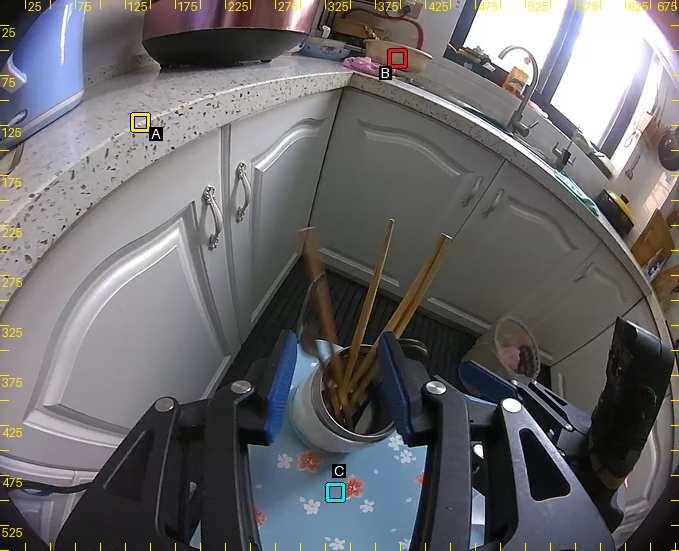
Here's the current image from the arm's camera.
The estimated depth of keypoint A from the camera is 128 millimetres.
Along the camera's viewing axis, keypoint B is 617 millimetres out.
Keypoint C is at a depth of 227 millimetres.
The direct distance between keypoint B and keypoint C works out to 1065 millimetres.
